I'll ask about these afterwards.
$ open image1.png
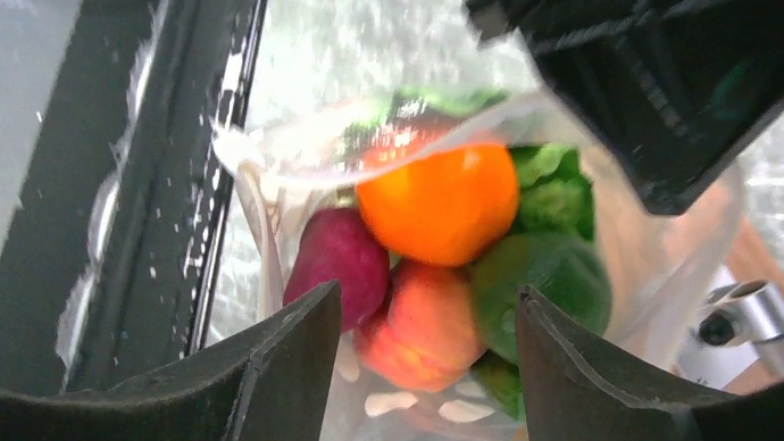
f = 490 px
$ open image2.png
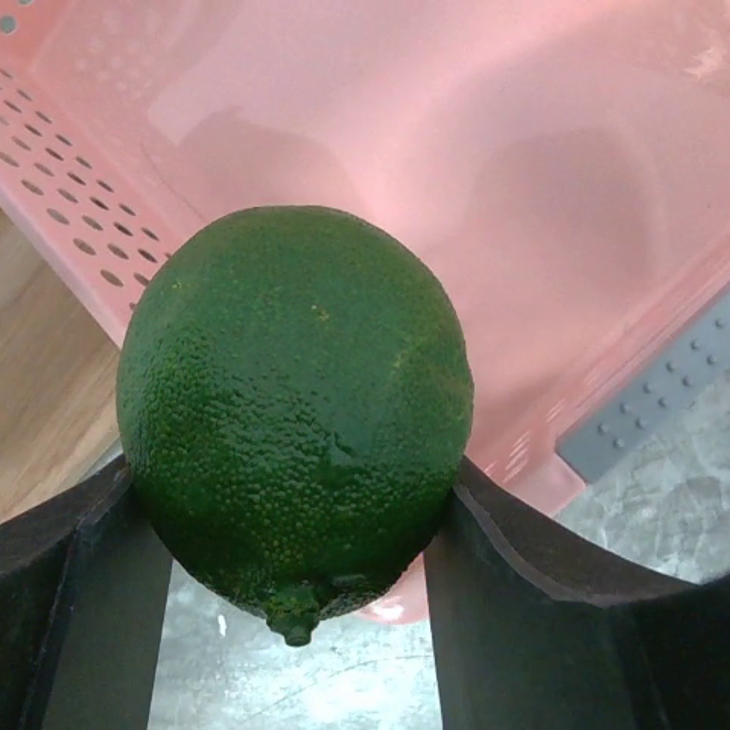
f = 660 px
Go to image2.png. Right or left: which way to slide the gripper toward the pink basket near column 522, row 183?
Right for the pink basket near column 522, row 183.
